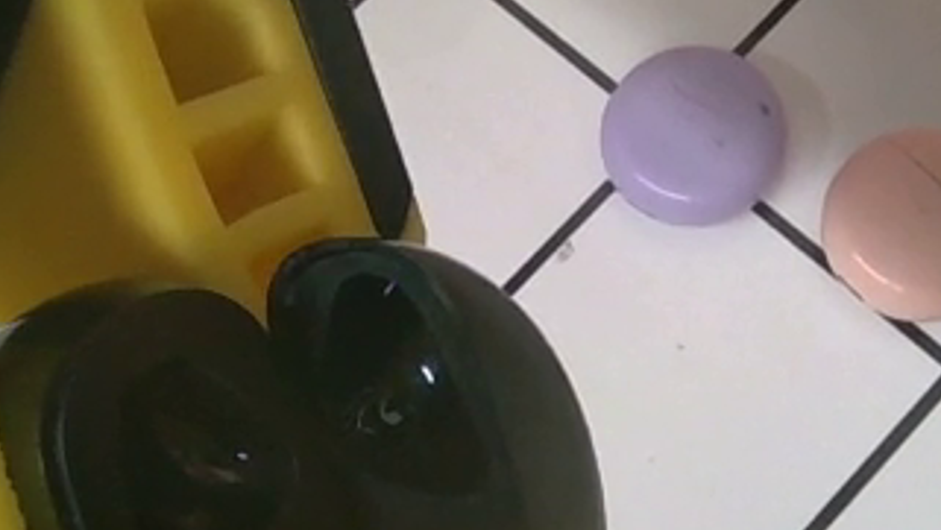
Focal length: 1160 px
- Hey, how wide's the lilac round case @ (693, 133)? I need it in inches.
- 1.9 in.
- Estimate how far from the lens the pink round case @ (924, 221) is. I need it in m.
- 0.285 m.
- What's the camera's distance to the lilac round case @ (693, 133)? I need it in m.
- 0.301 m.
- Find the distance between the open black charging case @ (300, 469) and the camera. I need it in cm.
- 9.2 cm.
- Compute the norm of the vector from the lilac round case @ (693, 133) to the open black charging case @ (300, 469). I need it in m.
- 0.221 m.
